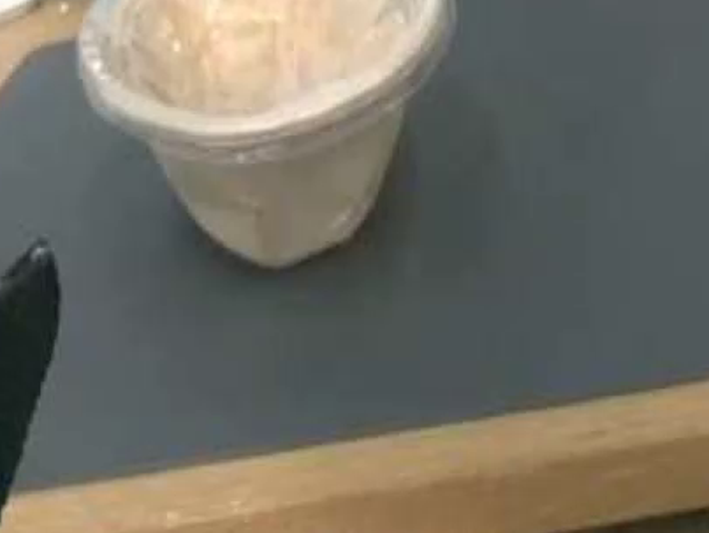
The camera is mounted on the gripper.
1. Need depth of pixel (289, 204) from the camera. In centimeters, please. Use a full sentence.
Pixel (289, 204) sits 31.4 cm from the camera.
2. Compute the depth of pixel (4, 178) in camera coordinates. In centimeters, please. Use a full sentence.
The z-distance from the camera to pixel (4, 178) is 47.2 cm.
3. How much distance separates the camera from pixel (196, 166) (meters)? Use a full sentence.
Pixel (196, 166) sits 0.289 m from the camera.
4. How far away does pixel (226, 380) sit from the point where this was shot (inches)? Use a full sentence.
Along the camera's viewing axis, pixel (226, 380) is 11.8 in out.
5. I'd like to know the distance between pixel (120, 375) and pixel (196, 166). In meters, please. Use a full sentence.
The estimated distance from pixel (196, 166) to pixel (120, 375) is 0.069 m.
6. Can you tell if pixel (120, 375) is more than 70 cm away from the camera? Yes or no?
No.
